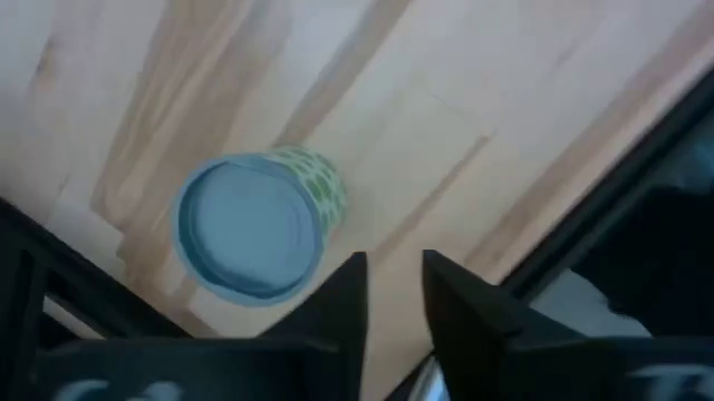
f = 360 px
Which direction and how far sideways to align the fingertips with the green-labelled can at (256,227)? Report lengths in centimetres. Return JSON. Use signs: + is right.
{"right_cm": -5.4}

Along the approach direction, how far must the gripper still advance to reach the green-labelled can at (256,227)? Report lengths in centimetres. Return JSON.
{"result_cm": 4.3}

